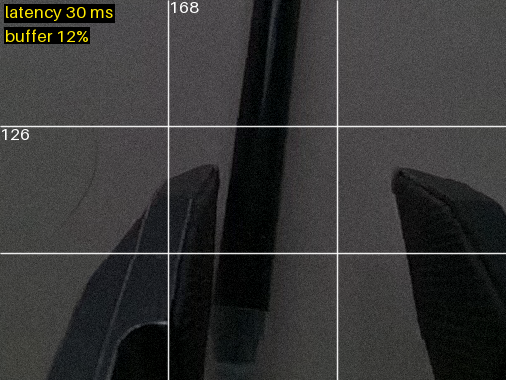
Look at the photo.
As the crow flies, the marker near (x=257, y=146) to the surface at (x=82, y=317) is 0.058 m.
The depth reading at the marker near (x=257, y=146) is 0.109 m.
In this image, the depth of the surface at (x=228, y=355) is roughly 0.104 m.
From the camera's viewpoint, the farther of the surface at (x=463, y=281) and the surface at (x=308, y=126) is the surface at (x=308, y=126).
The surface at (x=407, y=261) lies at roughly 0.110 m from the camera.
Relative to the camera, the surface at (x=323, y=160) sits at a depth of 0.117 m.
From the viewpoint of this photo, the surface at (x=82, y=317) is 0.062 m away.
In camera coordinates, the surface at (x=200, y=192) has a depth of 0.081 m.
